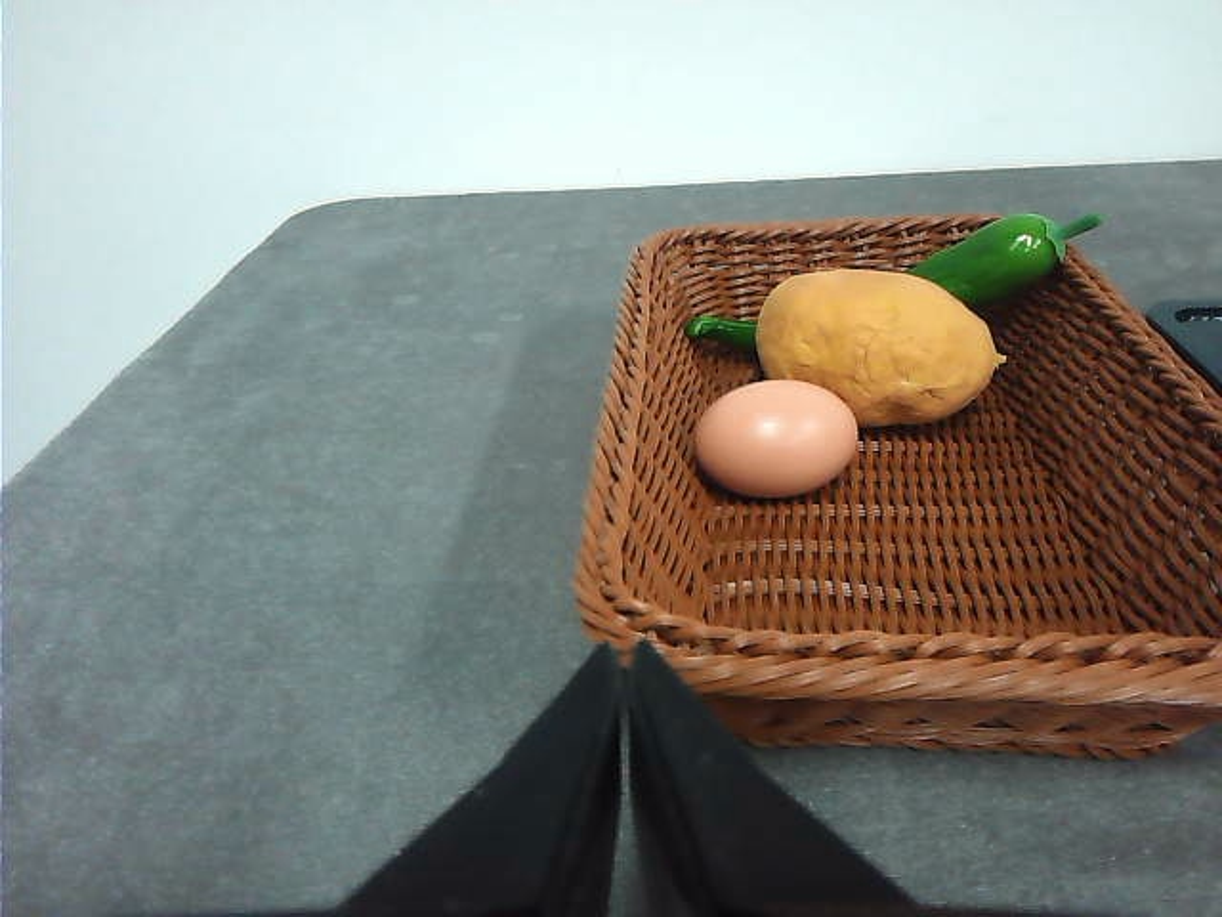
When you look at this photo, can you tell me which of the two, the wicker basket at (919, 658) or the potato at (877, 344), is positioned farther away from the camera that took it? the potato
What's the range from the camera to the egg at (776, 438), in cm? 30 cm
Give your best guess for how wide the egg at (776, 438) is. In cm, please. 6 cm
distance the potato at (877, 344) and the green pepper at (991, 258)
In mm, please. 84 mm
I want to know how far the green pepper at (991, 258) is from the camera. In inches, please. 14 in
